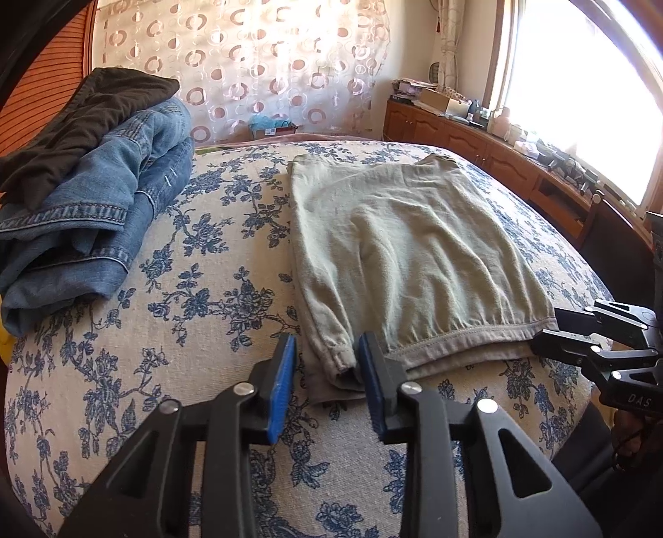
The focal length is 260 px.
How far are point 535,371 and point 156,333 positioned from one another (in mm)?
243

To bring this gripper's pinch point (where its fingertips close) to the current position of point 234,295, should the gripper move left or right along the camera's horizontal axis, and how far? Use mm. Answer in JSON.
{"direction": "left", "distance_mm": 58}

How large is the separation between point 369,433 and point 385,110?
237.4 centimetres

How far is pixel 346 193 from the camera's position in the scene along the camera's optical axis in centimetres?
23.0

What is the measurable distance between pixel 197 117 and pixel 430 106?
1.70 metres

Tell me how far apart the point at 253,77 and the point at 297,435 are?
2.05 metres

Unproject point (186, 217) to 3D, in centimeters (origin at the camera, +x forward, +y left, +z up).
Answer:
(20.1, 13.1, 5.2)

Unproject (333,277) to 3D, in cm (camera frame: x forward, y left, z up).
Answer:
(15.3, -0.2, -0.1)

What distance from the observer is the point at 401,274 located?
0.16 m

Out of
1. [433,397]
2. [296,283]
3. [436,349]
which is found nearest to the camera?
[433,397]

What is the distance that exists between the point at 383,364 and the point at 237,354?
0.246 ft

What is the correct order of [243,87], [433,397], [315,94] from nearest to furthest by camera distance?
1. [433,397]
2. [243,87]
3. [315,94]

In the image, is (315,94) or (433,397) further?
(315,94)

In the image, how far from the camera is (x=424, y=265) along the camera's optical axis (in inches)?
6.38

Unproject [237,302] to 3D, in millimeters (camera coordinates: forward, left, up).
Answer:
(144, 55, -16)

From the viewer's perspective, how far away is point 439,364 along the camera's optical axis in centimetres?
12.1

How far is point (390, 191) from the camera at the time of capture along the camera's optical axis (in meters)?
0.24

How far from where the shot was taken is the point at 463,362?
122 mm

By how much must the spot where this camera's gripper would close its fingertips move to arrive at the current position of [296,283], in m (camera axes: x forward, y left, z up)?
(0.014, 0.019, 0.030)

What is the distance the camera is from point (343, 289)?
0.486ft

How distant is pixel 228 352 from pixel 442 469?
112 mm

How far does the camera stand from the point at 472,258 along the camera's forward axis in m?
0.17

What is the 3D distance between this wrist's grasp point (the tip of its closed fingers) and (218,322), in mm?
63

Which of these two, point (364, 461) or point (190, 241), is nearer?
point (364, 461)

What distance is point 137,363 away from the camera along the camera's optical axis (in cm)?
10.5

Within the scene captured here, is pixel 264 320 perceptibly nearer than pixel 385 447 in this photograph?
No

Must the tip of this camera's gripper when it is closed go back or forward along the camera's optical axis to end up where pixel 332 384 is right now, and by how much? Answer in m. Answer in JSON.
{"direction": "back", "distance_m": 0.024}
